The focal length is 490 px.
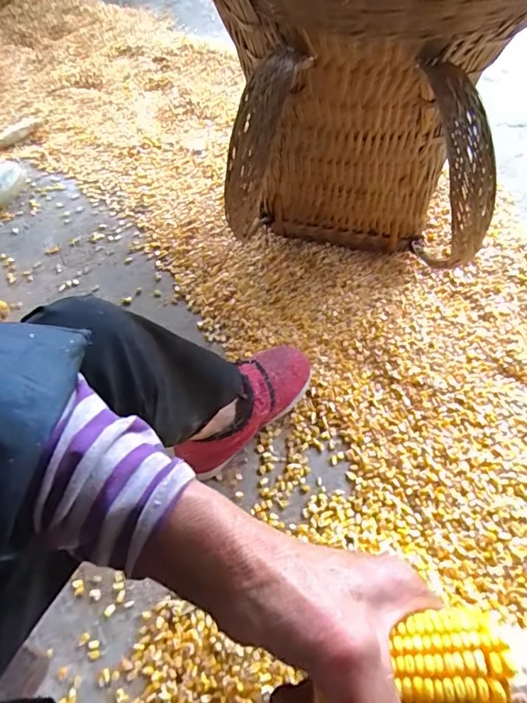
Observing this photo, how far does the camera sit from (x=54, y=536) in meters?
0.259

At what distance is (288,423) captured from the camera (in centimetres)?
75.8

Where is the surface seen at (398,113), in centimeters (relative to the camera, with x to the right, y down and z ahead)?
(19.0, -33.2, 63.1)

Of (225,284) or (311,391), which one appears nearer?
(311,391)

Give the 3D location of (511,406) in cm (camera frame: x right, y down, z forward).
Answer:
(38.5, 8.3, 75.3)

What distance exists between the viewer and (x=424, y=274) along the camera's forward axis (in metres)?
0.897

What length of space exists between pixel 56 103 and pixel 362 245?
85.4cm

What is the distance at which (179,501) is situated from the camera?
246 millimetres

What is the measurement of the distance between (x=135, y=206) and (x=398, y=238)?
0.544 m

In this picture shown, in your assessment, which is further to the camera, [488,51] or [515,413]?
[515,413]

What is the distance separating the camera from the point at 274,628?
21.6 cm

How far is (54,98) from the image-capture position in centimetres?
118.2

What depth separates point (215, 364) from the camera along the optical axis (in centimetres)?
50.2

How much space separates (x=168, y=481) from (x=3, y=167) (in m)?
1.012

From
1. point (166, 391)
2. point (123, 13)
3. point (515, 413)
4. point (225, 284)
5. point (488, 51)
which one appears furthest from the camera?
point (123, 13)

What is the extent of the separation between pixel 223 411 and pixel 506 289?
0.580m

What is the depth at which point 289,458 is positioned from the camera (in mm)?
733

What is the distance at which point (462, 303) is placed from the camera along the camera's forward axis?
861 mm

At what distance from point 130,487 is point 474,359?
688 millimetres

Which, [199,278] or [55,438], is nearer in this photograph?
[55,438]

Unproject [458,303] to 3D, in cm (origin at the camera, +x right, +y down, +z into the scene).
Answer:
(35.5, -9.0, 86.2)

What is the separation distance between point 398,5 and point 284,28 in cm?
15.2

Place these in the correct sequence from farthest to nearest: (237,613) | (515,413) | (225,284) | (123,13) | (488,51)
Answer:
1. (123,13)
2. (225,284)
3. (515,413)
4. (488,51)
5. (237,613)
